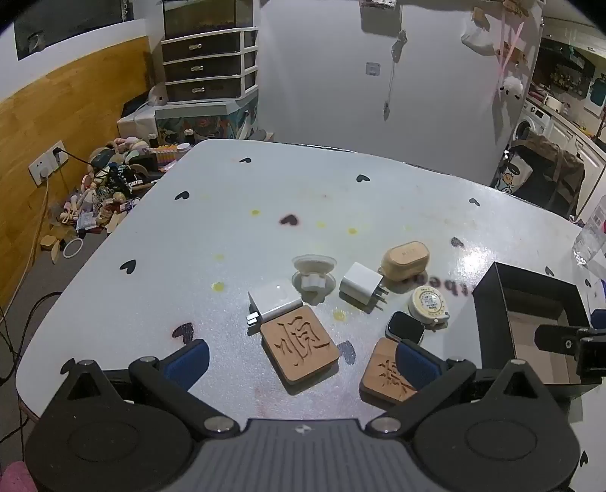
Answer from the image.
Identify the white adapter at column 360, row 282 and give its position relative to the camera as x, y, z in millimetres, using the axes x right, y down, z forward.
72, 8, 342
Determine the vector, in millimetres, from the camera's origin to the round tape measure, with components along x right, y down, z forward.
161, 38, 335
